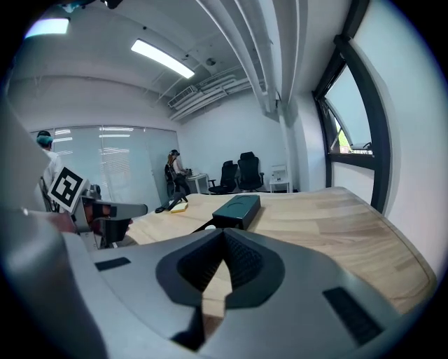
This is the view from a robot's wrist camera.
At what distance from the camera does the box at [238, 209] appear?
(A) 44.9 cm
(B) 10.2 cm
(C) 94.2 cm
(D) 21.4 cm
(A) 44.9 cm
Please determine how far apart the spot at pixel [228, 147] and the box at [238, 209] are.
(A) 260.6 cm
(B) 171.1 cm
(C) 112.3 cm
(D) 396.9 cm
(A) 260.6 cm
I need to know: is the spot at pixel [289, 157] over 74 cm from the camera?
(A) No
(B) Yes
(B) Yes
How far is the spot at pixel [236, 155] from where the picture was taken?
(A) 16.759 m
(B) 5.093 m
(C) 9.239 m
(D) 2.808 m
(D) 2.808 m
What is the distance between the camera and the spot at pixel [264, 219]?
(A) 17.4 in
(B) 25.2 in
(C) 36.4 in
(A) 17.4 in
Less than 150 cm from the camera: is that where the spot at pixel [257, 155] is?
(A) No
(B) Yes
(A) No
